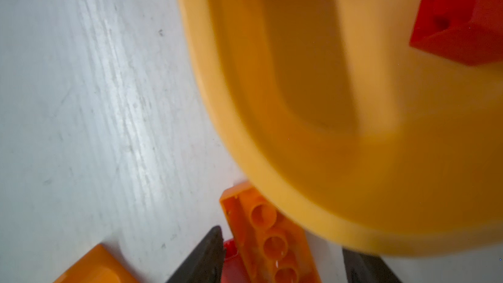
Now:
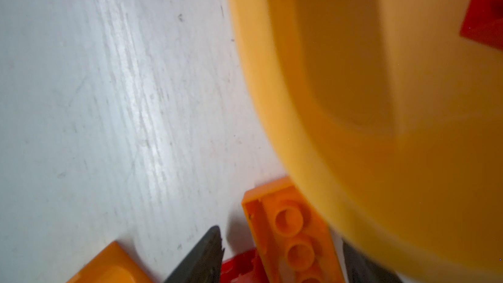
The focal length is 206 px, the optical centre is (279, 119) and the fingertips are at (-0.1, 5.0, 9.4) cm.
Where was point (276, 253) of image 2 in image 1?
[253, 246]
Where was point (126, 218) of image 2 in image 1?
[111, 220]
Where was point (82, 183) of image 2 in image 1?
[68, 188]
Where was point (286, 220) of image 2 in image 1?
[262, 214]
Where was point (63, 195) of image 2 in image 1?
[49, 201]
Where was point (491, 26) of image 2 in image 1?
[432, 38]
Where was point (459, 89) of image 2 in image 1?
[412, 92]
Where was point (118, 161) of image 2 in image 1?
[103, 166]
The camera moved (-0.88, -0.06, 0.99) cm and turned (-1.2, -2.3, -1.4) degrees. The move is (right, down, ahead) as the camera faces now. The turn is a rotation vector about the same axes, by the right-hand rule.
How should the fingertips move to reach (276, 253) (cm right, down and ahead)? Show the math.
Same point in image 1: (253, 246)
Lens distortion: small
Without the rotation = (253, 246) rotated by (1.2, 2.3, 1.4) degrees = (259, 239)
Shift in x = 259 - 276 = -17 px
Pixels from centre = 259 - 279 = -20 px
Depth = (focal length · move right - pixels from centre · move ahead) / shift = (206 · (-0.88) - (-20) · 0.99) / (-17) = (-181.28 - (-19.8)) / (-17) = -161.48 / (-17) = 9.5 cm
Right of the camera ≈ -0.1 cm
Down from the camera ≈ 5.8 cm
Offset = (right, down, depth) - fingertips = (-0.1, 5.8, 9.5) - (-0.1, 5.0, 9.4) = (0.0, 0.8, 0.1) cm
Between the fingers? yes
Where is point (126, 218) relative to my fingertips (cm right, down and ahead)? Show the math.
Same point in image 1: (111, 220)
Lens distortion: small
Without the rotation = (111, 220) rotated by (1.2, 2.3, 1.4) degrees = (124, 208)
Shift in y = 208 - 218 = -10 px
Pixels from centre = 208 - 119 = 89 px
Depth = (focal length · move down - pixels from centre · move ahead) / shift = (206 · (-0.06) - 89 · 0.99) / (-10) = (-12.36 - 88.11) / (-10) = -100.47 / (-10) = 10.0 cm
Right of the camera ≈ -7.5 cm
Down from the camera ≈ 4.5 cm
Offset = (right, down, depth) - fingertips = (-7.5, 4.5, 10.0) - (-0.1, 5.0, 9.4) = (-7.4, -0.5, 0.6) cm
Between the fingers? no
